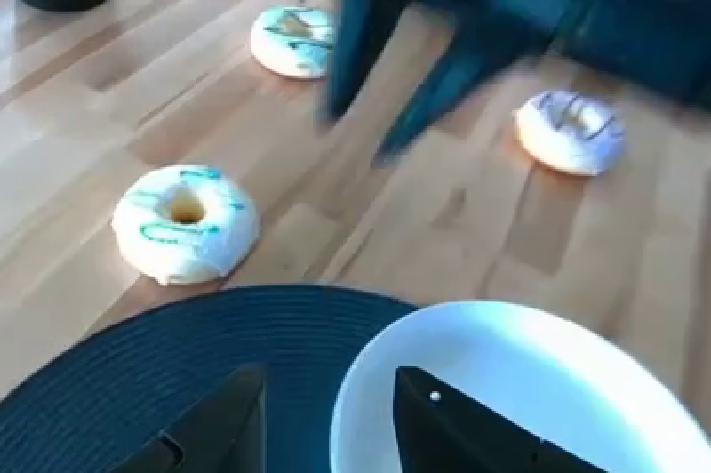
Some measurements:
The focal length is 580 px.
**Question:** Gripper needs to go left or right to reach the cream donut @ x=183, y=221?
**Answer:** Left

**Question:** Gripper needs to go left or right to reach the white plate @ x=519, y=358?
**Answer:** Right

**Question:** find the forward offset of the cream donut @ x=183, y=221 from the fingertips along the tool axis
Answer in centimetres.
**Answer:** 25.9 centimetres

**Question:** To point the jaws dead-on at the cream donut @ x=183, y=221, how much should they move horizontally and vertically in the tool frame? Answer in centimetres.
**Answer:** 7.7 centimetres left, 2.4 centimetres down

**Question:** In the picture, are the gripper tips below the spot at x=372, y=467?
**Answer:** No

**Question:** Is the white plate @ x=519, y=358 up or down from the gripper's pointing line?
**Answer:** Down

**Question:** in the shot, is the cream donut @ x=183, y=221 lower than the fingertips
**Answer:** No

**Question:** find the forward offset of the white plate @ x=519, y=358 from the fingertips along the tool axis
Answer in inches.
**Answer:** 8.2 inches

